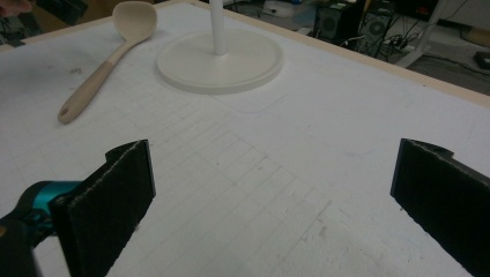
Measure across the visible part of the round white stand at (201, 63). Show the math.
Physical size ≈ 19.7 cm
Endpoints: (157, 66), (282, 58)
Apparent size = √((282 − 157)² + (66 − 58)²) = 125 px
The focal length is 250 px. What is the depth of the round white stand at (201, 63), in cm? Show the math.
Distance = focal length × physical size ÷ apparent size = 250 × 19.7 ÷ 125 = 39.4 cm
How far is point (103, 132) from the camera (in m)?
0.30
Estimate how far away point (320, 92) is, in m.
0.35
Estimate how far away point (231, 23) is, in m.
0.55
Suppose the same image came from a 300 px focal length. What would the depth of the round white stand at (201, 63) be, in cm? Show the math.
Distance = focal length × physical size ÷ apparent size = 300 × 19.7 ÷ 125 = 47.3 cm
